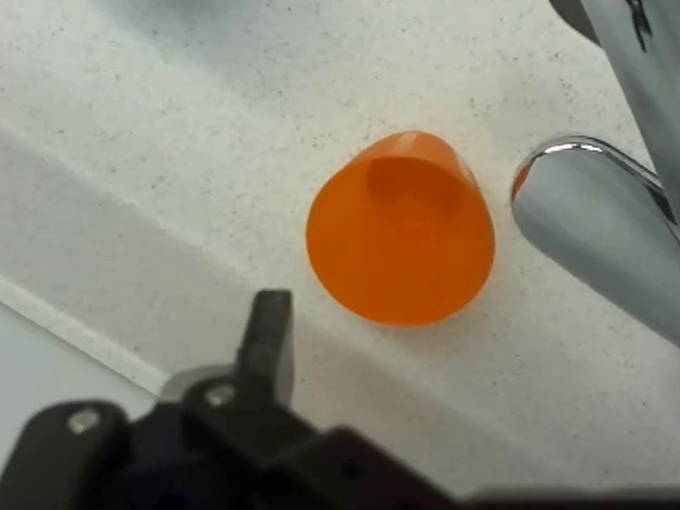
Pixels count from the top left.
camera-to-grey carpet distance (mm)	Not visible.
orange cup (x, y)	(x=402, y=240)
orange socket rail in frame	No.
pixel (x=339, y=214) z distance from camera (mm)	343
